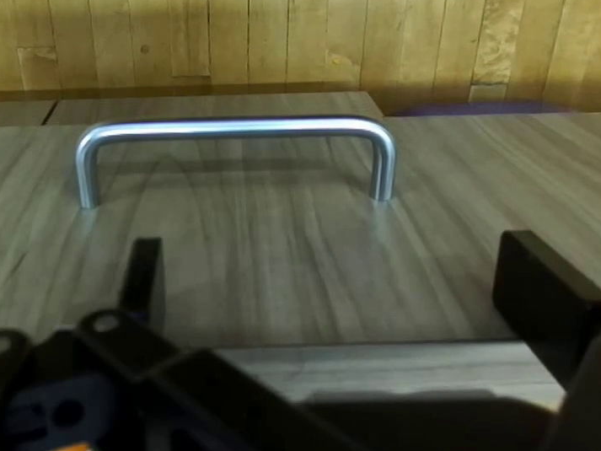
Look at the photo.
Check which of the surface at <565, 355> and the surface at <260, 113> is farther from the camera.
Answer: The surface at <260, 113>.
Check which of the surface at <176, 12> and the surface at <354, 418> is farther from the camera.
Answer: The surface at <176, 12>.
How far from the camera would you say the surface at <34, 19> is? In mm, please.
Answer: 841 millimeters.
